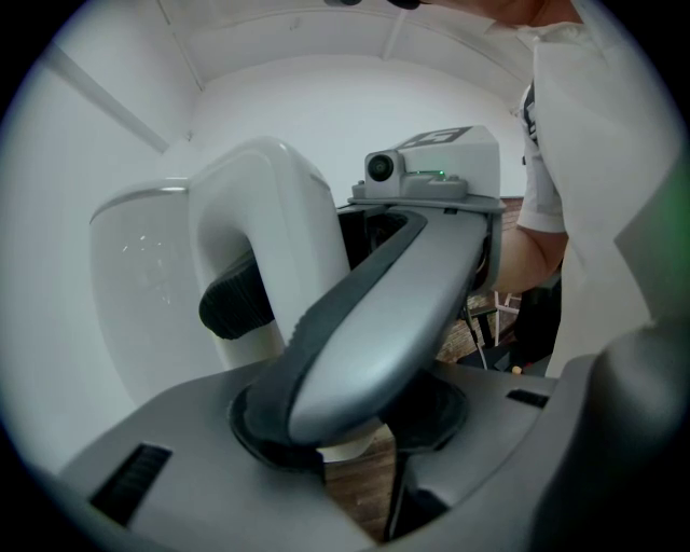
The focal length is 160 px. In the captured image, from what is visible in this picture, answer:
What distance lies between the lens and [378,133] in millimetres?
870

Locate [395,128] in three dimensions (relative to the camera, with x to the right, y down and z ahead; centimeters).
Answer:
(34.6, -99.1, 88.6)

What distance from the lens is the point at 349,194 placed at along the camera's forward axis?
0.85 metres

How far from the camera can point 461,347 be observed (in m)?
1.18

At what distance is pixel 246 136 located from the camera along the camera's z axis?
754 mm

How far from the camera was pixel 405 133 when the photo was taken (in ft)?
2.95

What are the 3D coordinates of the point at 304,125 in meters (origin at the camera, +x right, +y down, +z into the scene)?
(-0.254, -0.917, 0.801)

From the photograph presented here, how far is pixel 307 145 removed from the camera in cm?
81.0

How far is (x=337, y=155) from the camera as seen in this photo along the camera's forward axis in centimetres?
83.8

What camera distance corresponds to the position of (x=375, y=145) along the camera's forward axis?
86.9cm

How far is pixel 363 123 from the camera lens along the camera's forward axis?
85.4 cm
